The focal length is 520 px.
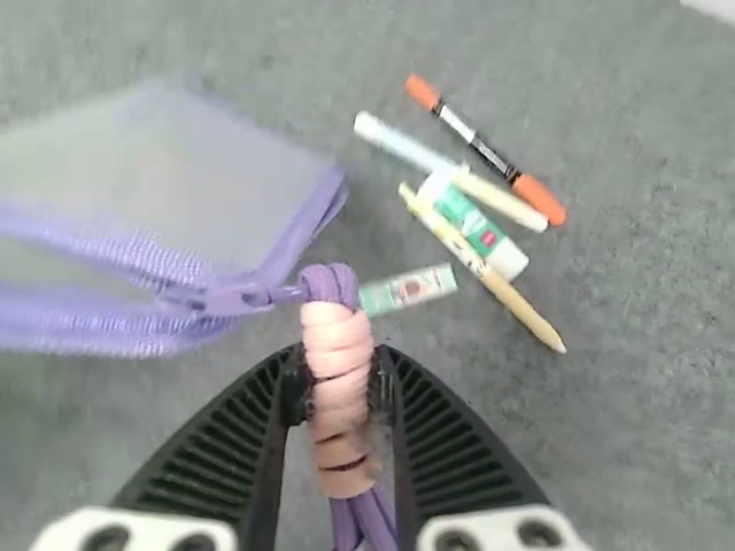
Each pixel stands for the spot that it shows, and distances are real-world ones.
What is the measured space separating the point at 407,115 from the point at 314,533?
255mm

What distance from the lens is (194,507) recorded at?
7.9cm

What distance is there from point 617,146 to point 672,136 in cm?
4.4

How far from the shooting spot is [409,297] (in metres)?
0.312

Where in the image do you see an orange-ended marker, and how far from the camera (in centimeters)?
[482,147], 34.0 centimeters

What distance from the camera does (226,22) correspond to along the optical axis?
33.4 cm

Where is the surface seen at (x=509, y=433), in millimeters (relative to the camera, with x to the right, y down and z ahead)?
(77, 92, 302)

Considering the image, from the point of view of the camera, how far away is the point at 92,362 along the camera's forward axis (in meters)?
0.281

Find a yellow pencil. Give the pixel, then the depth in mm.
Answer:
(495, 280), 317 mm

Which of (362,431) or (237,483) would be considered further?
(362,431)

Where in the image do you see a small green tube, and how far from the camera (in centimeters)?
(408, 289), 31.3 centimeters

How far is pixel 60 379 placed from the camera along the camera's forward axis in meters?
0.276

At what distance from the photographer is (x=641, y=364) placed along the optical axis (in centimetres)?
32.2

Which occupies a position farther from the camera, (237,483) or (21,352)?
(21,352)

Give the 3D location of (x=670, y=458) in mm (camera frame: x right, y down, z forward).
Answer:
(175, 109, 310)

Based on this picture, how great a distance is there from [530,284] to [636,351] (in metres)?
0.078

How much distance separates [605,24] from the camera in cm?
37.6

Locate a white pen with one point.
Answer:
[436,167]

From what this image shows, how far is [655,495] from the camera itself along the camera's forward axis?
30.4cm

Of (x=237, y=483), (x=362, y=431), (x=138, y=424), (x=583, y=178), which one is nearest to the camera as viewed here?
(x=237, y=483)

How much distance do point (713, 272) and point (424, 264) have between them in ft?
0.640
